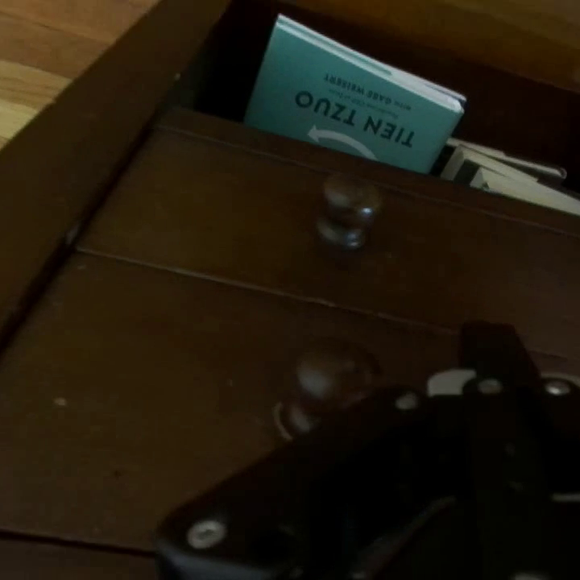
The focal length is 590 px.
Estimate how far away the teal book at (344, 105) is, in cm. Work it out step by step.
Physical size ≈ 15.6 cm
Edges: (260, 68), (441, 148)
Size in the image = sqrt((441 - 260)^2 + (148 - 68)^2) = 198 px
Distance = focal length * physical size / size in the image = 590 * 15.6 / 198 = 46.5 cm
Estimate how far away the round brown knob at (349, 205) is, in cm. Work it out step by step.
Physical size ≈ 2.9 cm
Edges: (339, 247), (356, 179)
Size in the image = sqrt((356 - 339)^2 + (247 - 179)^2) = 70 px
Distance = focal length * physical size / size in the image = 590 * 2.9 / 70 = 24.4 cm
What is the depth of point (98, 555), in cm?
13.3
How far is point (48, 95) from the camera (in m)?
0.706
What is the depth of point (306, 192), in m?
0.271
